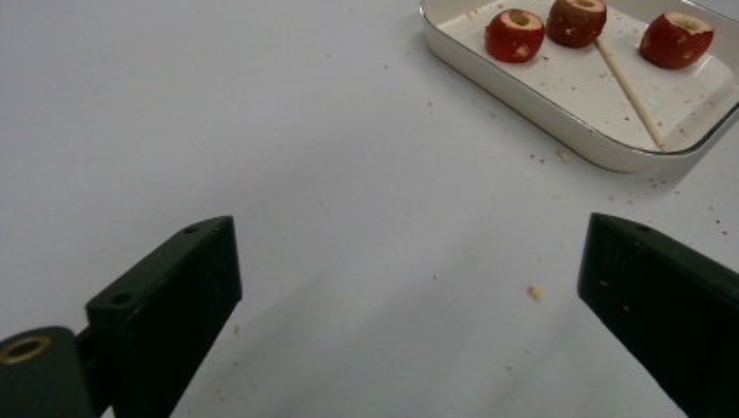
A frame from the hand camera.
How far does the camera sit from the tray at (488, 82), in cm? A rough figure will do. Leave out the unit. 18
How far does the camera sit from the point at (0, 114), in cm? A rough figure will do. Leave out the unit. 17
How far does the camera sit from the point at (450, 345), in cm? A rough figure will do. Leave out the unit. 12
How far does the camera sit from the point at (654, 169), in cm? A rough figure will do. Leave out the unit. 17
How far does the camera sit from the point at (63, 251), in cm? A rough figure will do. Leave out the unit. 13
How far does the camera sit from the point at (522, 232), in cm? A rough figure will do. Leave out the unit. 14
